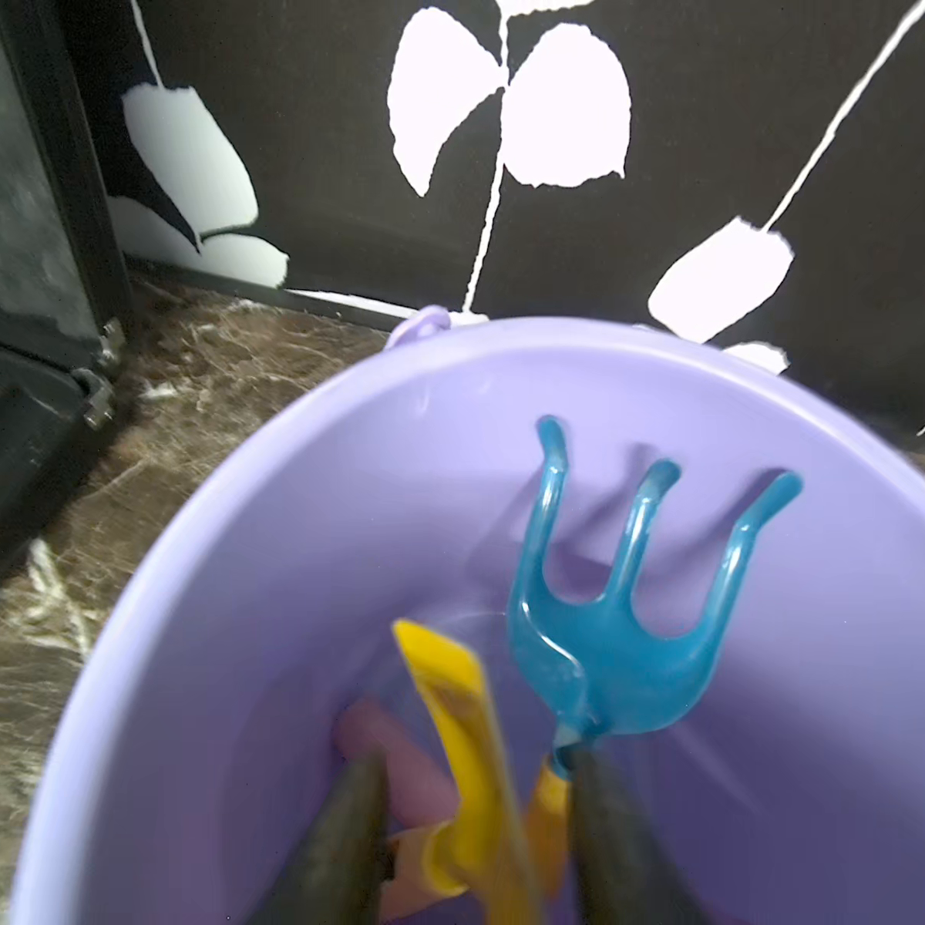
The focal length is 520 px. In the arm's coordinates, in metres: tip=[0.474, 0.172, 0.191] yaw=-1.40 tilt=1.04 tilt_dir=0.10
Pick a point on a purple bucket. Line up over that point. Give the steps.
Purple bucket: at (897, 768)
Where the gripper would land: (428, 809)
Error right in the image: about 0.123 m
Error up in the image: about 0.006 m
Image right, in the arm's axes = (cos(yaw), sin(yaw)) = (cos(-1.40), sin(-1.40)) = (0.170, -0.985)
Image up, in the arm's axes = (-sin(yaw), cos(yaw)) = (0.985, 0.170)
Move = error right * image right + error up * image up = 0.123 * (0.170, -0.985) + 0.006 * (0.985, 0.170) = (0.027, -0.120) m
Target = tip + move = (0.474, 0.172) + (0.027, -0.120) = (0.501, 0.052) m
Distance to move = sqrt(0.027^2 + (-0.120)^2) = 0.123 m
Already lined up (within 0.02 m)? 0.123 >= 0.02, so no
